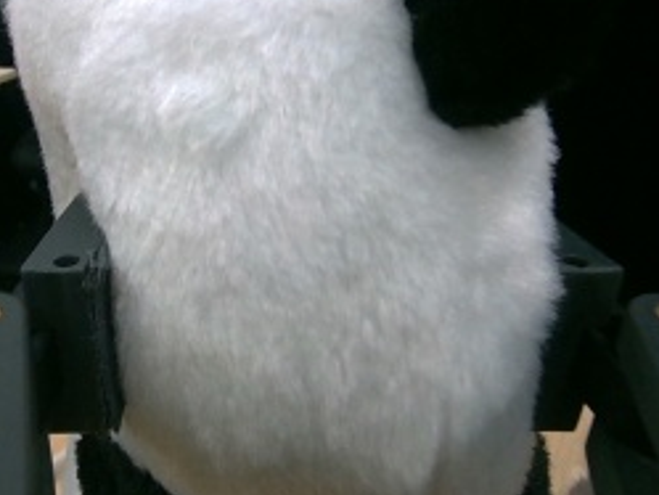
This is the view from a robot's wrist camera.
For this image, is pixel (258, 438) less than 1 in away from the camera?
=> no
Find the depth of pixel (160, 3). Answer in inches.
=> 2.8 in
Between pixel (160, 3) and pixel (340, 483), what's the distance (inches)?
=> 2.6 in
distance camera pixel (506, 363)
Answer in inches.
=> 2.9 in
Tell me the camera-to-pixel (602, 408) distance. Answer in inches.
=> 3.2 in
